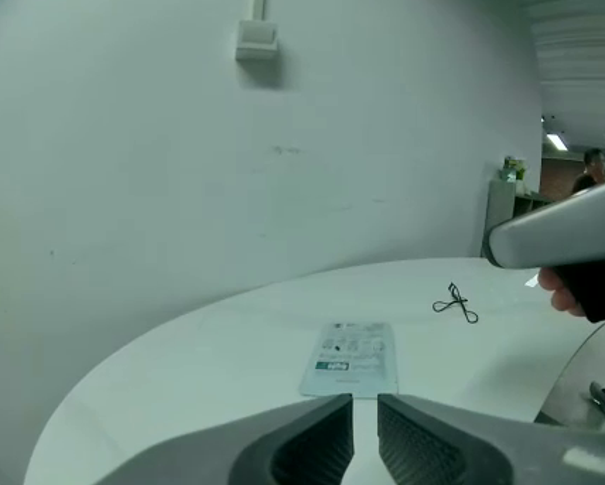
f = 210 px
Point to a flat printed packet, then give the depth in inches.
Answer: (349, 358), 9.6 inches
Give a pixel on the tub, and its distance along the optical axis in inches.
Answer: I'd need a view that shows the tub, and this one doesn't.
